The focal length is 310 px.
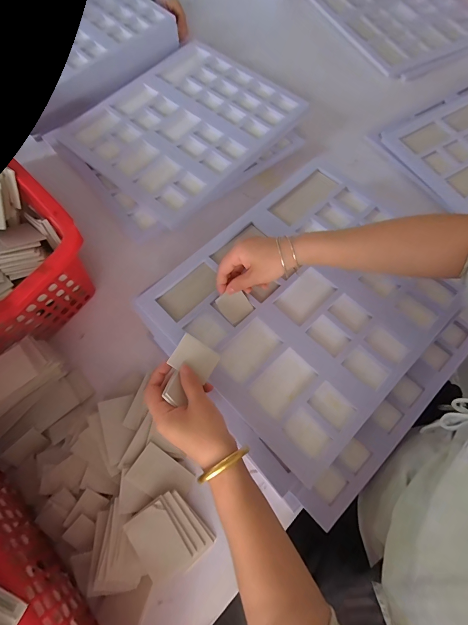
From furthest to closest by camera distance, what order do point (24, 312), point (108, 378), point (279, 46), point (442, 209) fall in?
point (279, 46), point (442, 209), point (108, 378), point (24, 312)

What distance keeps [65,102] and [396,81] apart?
2.626ft

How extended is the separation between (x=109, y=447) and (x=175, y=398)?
0.165m

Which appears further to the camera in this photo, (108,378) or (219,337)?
(108,378)

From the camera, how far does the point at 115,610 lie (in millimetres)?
391

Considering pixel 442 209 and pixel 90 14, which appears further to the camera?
pixel 90 14

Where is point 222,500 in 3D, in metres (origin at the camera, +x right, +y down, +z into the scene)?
(-0.011, 0.182, 0.298)

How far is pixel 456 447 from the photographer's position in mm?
346

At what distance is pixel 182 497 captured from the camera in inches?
16.74

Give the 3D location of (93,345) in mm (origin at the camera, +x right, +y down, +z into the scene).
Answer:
(-246, 58, 536)

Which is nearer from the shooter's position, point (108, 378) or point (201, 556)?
point (201, 556)

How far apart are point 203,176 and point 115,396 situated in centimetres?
43.6

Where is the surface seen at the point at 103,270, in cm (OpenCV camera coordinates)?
(-24.2, -7.7, 57.1)

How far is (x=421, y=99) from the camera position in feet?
2.502

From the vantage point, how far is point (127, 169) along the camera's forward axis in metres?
0.611

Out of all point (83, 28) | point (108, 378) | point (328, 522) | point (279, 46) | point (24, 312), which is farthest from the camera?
point (279, 46)

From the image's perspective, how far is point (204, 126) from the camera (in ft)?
2.145

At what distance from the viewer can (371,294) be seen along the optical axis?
1.534 ft

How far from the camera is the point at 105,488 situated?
432 millimetres

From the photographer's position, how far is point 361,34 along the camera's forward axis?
0.808m

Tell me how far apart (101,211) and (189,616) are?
0.669 metres

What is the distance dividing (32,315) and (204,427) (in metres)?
0.309

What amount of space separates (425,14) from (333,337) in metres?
1.004
